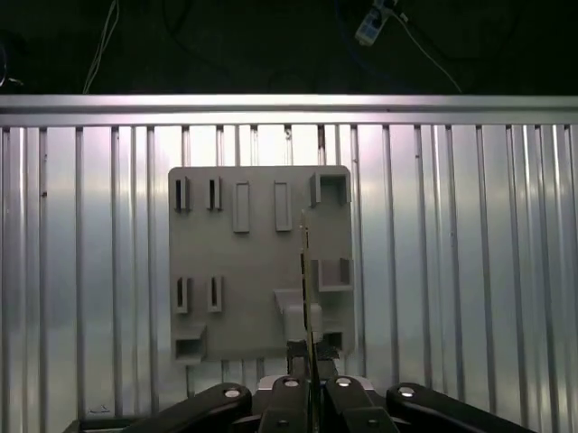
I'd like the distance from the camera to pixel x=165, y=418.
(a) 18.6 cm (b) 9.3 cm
(b)

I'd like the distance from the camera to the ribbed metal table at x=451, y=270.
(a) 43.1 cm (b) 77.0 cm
(a)

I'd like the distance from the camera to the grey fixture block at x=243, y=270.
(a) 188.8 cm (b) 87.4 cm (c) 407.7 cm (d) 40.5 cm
(d)

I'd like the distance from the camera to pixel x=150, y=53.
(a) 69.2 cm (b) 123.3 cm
(b)

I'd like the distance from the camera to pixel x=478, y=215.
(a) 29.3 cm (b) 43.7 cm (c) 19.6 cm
(b)

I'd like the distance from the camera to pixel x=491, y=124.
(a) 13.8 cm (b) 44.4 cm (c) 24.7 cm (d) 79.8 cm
(b)

